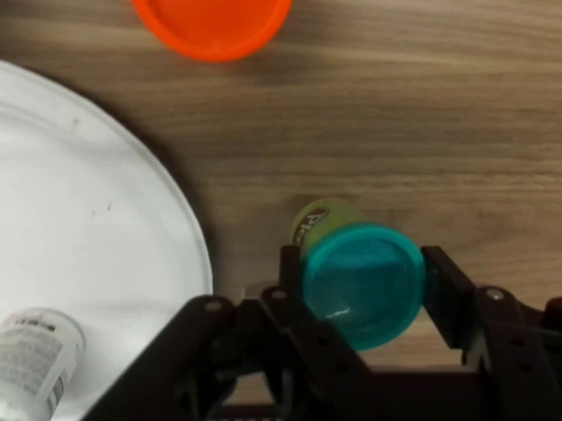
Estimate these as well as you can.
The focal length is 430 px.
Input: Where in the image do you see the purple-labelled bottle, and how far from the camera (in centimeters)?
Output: not visible
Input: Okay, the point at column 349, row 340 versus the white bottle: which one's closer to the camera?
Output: the point at column 349, row 340
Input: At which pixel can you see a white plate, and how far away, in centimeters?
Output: column 53, row 204, 21 cm
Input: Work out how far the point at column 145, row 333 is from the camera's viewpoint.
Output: 24 cm
